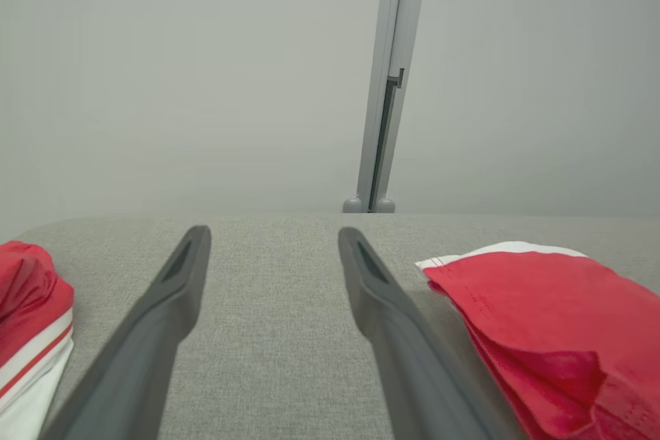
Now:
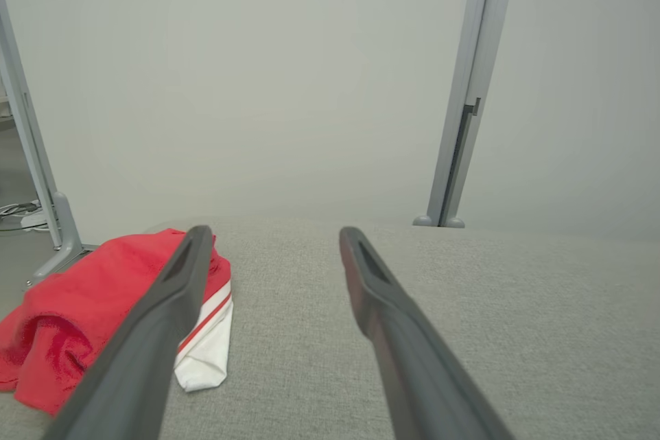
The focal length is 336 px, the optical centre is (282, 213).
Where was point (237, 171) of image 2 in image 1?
[145, 159]
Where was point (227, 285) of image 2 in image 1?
[65, 317]
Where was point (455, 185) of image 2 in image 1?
[383, 165]
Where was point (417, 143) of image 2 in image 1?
[341, 121]
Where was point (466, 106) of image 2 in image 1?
[389, 79]
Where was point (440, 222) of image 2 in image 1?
[370, 203]
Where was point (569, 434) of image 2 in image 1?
out of view
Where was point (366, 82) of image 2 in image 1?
[280, 52]
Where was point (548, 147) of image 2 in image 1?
[474, 120]
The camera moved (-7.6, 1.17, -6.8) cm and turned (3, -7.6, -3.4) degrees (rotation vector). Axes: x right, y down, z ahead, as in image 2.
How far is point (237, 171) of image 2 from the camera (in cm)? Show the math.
In image 1: (145, 159)
Lens distortion: small
Without the rotation = (145, 159) rotated by (-3, 7.6, 3.4) degrees = (198, 172)
Disparity in x = 198 - 237 = -39 px
Pixels from centre = 198 - 282 = -84 px
Depth = (focal length * move right - pixels from centre * move ahead) / disparity = (336 * (-7.6) - (-84) * (-6.8)) / (-39) = (-2553.6 - 571.2) / (-39) = -3124.8 / (-39) = 80.1 cm
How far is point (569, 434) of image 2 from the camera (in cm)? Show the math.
In image 1: out of view, so can't triangulate
Estimated depth ≈ 19.8 cm
